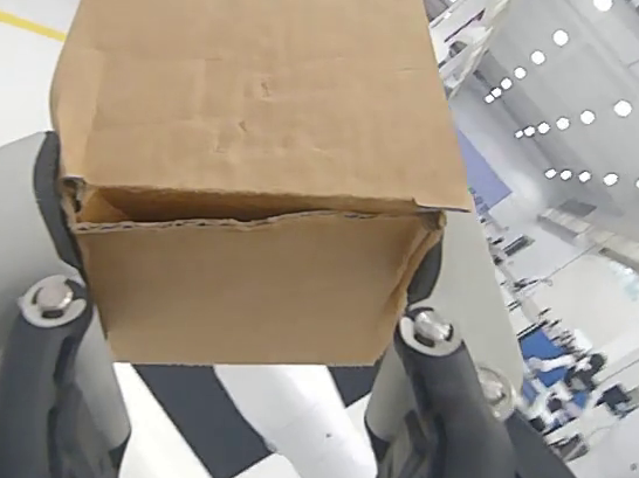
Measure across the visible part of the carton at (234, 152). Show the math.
Real size ≈ 7.4 cm
Edges: (59, 151), (458, 154)
Apparent size = √((458 - 59)² + (154 - 151)²) = 399 px
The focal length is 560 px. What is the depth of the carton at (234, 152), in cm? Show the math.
Distance from the camera = focal length · real size / apparent size = 560 · 7.4 / 399 = 10.4 cm
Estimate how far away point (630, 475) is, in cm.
43.8
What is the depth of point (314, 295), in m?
0.122
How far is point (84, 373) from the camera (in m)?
0.090
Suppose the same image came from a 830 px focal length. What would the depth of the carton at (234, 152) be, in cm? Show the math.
Distance from the camera = focal length · real size / apparent size = 830 · 7.4 / 399 = 15.4 cm
